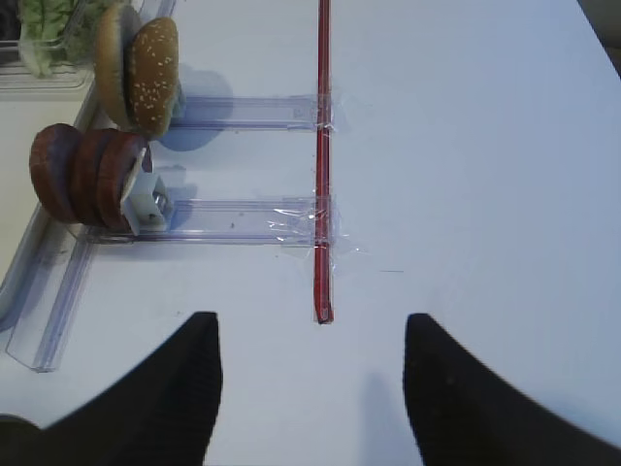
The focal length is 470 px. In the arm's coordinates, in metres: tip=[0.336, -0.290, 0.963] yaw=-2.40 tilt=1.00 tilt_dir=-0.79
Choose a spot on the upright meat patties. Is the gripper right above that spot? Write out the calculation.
Upright meat patties: pixel (82, 175)
Spot straight below the gripper: (324, 452)
Gap right in the picture ~ -0.135 m
Gap up in the picture ~ 0.134 m
Picture right, in the arm's axes = (cos(yaw), sin(yaw)) = (cos(-2.40), sin(-2.40)) = (-0.737, -0.675)
Picture up, in the arm's axes = (-sin(yaw), cos(yaw)) = (0.675, -0.737)
Move = gap right * picture right + gap up * picture up = -0.135 * (-0.737, -0.675) + 0.134 * (0.675, -0.737) = (0.190, -0.008) m
Target = tip + move = (0.336, -0.290) + (0.190, -0.008) = (0.526, -0.298) m
Length of the move = sqrt(0.190**2 + (-0.008)**2) = 0.190 m
Lined up (within 0.02 m)? 0.190 >= 0.02, so no
